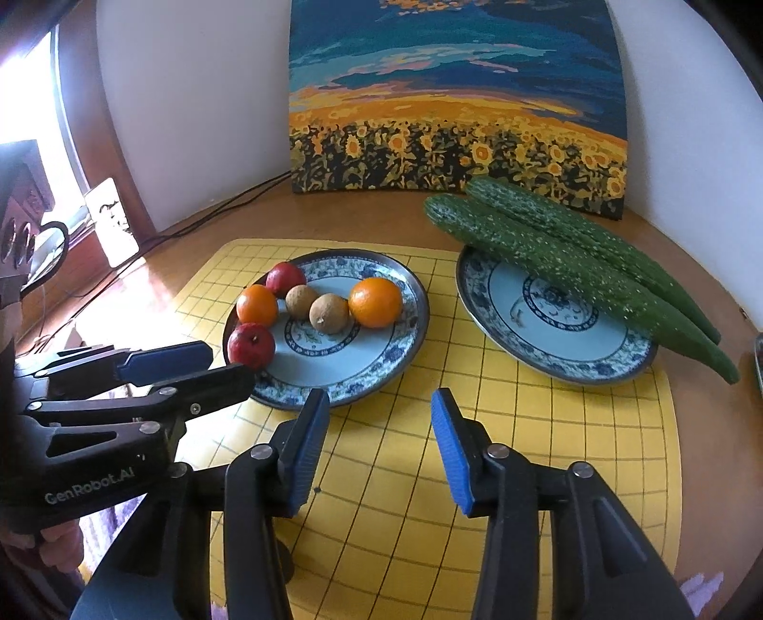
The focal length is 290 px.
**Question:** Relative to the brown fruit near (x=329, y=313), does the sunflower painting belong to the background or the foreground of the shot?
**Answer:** the background

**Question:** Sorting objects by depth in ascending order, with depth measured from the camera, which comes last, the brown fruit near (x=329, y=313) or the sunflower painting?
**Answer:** the sunflower painting

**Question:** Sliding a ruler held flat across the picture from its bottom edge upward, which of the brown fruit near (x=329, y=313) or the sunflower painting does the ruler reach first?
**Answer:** the brown fruit

